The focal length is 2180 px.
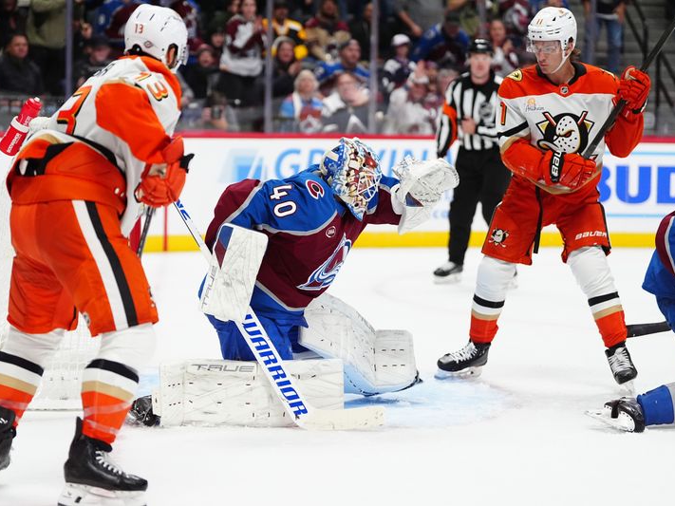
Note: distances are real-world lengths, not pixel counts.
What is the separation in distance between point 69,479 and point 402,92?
1176 cm

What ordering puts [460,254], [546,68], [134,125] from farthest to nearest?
[460,254] → [546,68] → [134,125]

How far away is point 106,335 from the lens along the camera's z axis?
196 inches

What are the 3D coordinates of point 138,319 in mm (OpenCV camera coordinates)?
(-455, 152, 4970)

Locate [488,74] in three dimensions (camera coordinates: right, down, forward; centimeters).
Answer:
(88, -104, 1275)

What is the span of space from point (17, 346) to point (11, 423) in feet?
0.66

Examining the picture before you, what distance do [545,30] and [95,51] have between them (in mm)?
8041

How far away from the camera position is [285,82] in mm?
16107

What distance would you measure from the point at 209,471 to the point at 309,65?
10.9 meters

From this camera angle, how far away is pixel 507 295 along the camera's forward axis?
39.2 feet

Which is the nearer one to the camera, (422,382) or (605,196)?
(422,382)

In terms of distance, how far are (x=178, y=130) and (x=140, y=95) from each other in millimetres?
10275

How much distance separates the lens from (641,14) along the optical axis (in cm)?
1739

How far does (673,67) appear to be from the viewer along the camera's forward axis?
17174 millimetres

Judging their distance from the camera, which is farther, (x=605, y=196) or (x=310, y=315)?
(x=605, y=196)

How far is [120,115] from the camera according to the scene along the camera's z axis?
493cm

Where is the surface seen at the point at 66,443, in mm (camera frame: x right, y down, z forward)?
(-764, 539, 6147)

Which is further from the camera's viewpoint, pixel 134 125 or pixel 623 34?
pixel 623 34

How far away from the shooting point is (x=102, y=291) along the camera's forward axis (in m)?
4.91

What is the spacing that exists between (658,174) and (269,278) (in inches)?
358

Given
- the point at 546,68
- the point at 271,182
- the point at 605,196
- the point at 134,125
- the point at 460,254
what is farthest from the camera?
the point at 605,196

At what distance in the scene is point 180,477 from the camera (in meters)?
5.58

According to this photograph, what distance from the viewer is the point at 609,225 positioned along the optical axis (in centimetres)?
1544
